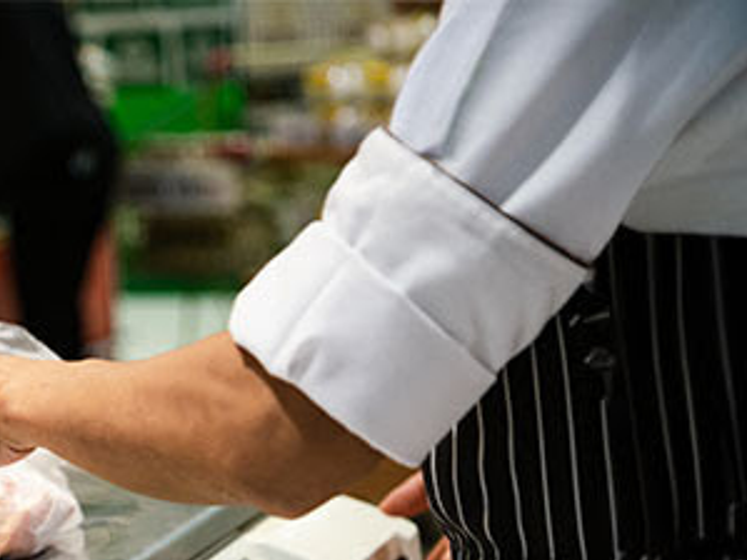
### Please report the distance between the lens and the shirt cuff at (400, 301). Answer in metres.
About 1.561 m.

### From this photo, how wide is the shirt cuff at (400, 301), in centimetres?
About 16.9 cm.

